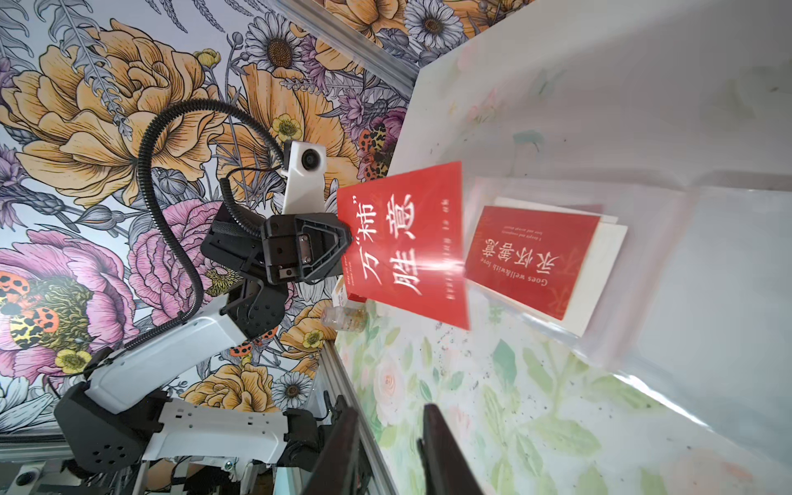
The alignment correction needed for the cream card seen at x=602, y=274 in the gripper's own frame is 18.2 cm right and 3.0 cm down.
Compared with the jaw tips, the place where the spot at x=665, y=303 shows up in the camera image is higher.
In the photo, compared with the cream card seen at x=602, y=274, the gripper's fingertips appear lower.
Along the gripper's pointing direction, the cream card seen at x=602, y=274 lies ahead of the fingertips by 14.7 cm.
